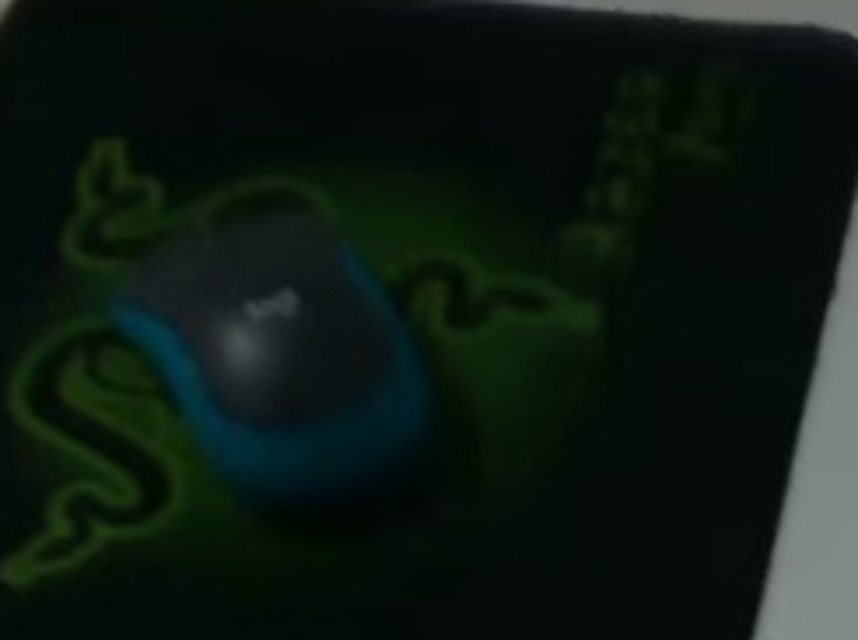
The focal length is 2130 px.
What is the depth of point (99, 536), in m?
0.485
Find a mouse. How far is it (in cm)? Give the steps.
Position in the image: (281, 344)
Endpoints: (199, 232), (374, 485)
Apparent size = sqrt((374 - 199)**2 + (485 - 232)**2) = 308 px
Actual size ~ 7.2 cm
Distance = focal length * actual size / apparent size = 2130 * 7.2 / 308 = 49.8 cm
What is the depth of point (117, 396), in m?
0.512
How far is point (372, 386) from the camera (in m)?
0.474
